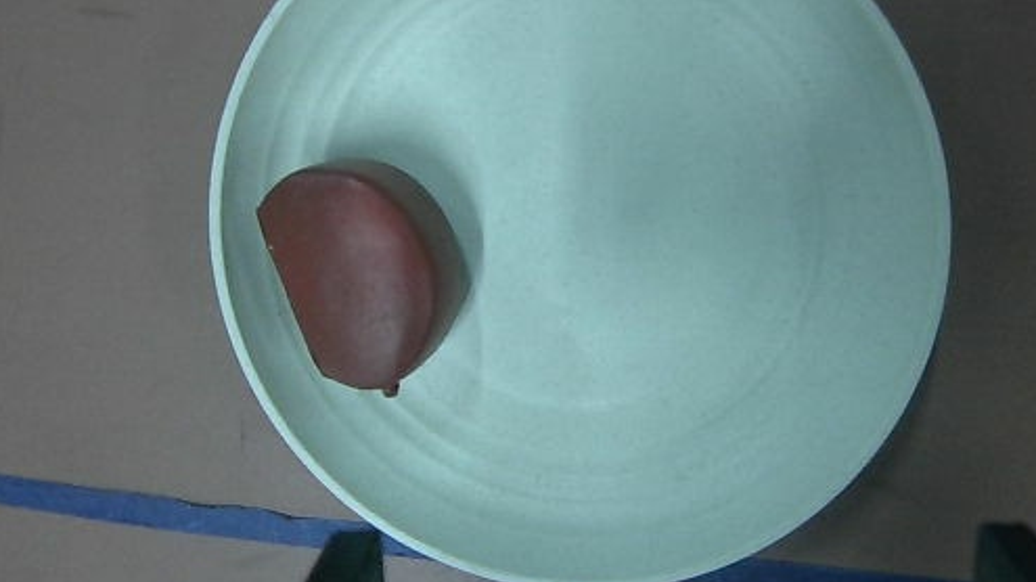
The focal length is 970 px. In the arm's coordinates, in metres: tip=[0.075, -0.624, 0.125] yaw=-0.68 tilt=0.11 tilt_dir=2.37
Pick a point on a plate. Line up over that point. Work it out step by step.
Plate: pixel (760, 222)
Spot straight below the gripper: (685, 359)
Gap right in the image ≈ 0.022 m
Gap up in the image ≈ 0.040 m
Image right, in the arm's axes = (cos(yaw), sin(yaw)) = (cos(-0.68), sin(-0.68)) = (0.778, -0.629)
Image up, in the arm's axes = (-sin(yaw), cos(yaw)) = (0.629, 0.778)
Move = gap right · image right + gap up · image up = 0.022 · (0.778, -0.629) + 0.040 · (0.629, 0.778) = (0.042, 0.017) m
Target = tip + move = (0.075, -0.624) + (0.042, 0.017) = (0.117, -0.607) m
Length of the move = √(0.042² + 0.017²) = 0.045 m
Lined up to begin with (within 0.02 m)? 0.045 ≥ 0.02, so no
